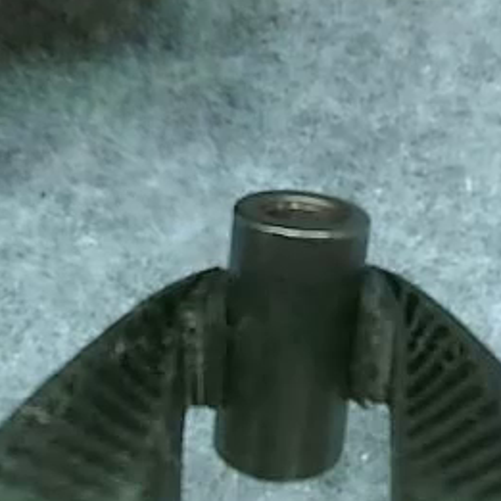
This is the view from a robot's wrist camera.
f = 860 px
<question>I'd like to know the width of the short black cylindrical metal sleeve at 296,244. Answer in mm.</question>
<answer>17 millimeters</answer>
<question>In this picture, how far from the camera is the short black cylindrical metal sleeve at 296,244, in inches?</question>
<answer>4.3 inches</answer>
